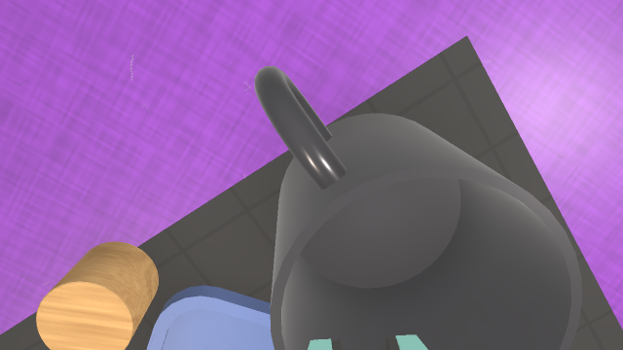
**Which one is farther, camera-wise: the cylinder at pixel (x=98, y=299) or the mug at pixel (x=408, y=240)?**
the mug

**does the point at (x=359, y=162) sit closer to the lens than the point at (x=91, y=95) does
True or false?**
true

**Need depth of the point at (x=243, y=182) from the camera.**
218 millimeters

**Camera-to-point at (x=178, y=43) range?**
201 millimeters

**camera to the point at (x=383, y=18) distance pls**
202 millimeters

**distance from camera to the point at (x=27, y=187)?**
215 millimeters

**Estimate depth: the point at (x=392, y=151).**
141 millimeters

